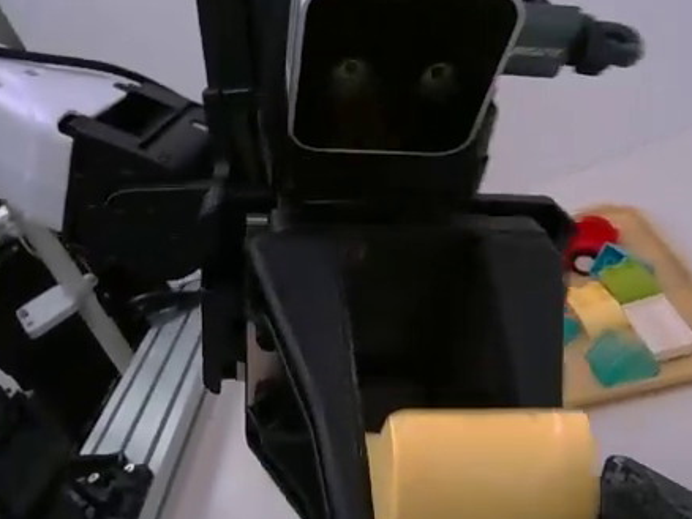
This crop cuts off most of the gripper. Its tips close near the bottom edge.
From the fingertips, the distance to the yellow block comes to 2.8 cm.
